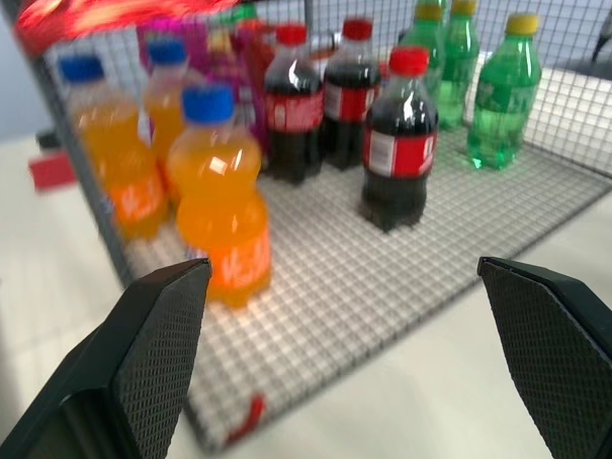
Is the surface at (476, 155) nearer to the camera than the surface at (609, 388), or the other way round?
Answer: surface at (609, 388)
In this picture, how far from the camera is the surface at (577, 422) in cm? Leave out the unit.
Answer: 6.6
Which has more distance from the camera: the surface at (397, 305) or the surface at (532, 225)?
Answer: surface at (532, 225)
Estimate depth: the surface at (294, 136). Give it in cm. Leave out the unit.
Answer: 37.4
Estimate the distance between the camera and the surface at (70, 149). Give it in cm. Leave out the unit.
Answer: 15.1
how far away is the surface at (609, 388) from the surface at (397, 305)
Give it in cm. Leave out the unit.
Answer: 23.7
